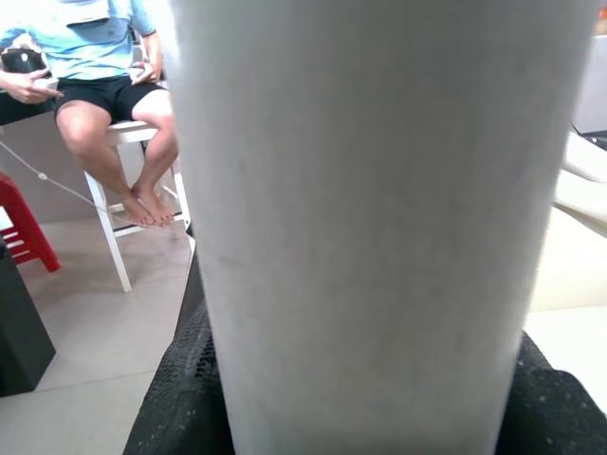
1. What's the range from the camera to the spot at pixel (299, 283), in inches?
Around 2 in
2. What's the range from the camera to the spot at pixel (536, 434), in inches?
Around 2 in
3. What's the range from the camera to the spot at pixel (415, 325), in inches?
Around 2 in
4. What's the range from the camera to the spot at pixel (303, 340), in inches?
Around 2 in
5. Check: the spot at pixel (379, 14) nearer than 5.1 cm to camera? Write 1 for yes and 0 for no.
1
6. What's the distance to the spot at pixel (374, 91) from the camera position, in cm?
Around 4 cm
